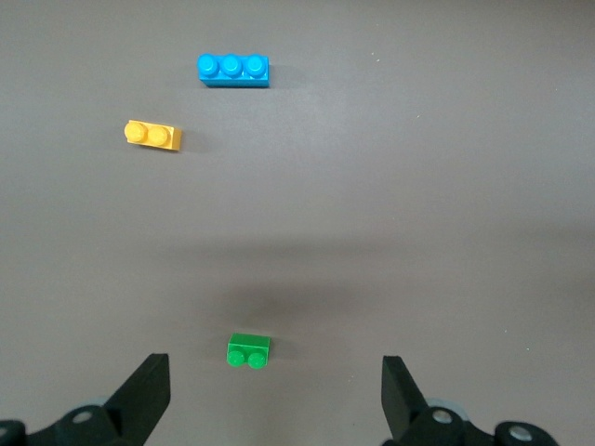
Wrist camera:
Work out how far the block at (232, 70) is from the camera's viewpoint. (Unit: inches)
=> 18.5 inches
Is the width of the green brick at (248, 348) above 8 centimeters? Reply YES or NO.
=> NO
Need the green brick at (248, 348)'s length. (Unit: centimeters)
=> 6.2 centimeters
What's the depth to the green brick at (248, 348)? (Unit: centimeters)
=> 55.9 centimeters
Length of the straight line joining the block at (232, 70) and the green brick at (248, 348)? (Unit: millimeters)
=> 406 millimeters
